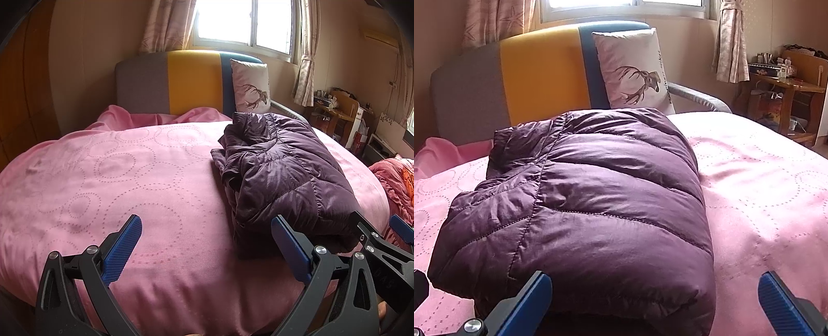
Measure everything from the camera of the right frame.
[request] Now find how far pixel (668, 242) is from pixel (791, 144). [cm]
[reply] about 48.0 cm
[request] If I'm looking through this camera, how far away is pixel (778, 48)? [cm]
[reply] about 169.7 cm
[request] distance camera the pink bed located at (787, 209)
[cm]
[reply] about 28.3 cm
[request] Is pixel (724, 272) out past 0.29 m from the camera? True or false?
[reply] false
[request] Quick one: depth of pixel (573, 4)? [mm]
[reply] about 1273 mm
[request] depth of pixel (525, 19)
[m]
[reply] about 1.067 m
